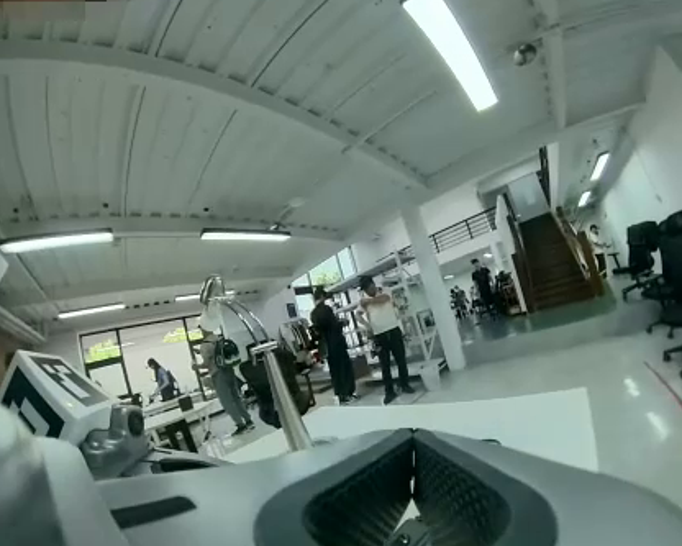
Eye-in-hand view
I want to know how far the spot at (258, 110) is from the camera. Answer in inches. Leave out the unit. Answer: 71.2
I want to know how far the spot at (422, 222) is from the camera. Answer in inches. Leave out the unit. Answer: 141.1
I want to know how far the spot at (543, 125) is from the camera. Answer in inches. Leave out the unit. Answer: 87.4
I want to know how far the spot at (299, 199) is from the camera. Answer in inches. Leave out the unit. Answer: 118.3
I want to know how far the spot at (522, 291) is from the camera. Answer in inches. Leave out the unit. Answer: 155.4
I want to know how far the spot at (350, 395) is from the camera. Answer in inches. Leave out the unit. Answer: 131.8
